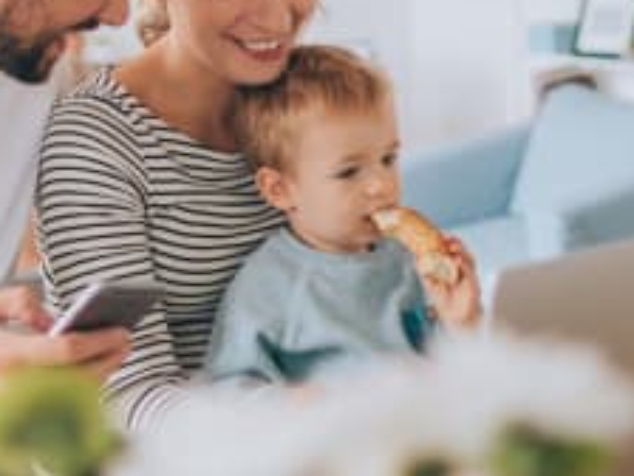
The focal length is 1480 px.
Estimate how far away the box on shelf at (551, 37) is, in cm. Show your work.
Edge pixels: (527, 37), (574, 37)
True span ~ 17.4 cm
Apparent span = 574 - 527 = 47 px
Depth = focal length * true span / apparent span = 1480 * 17.4 / 47 = 547.9 cm
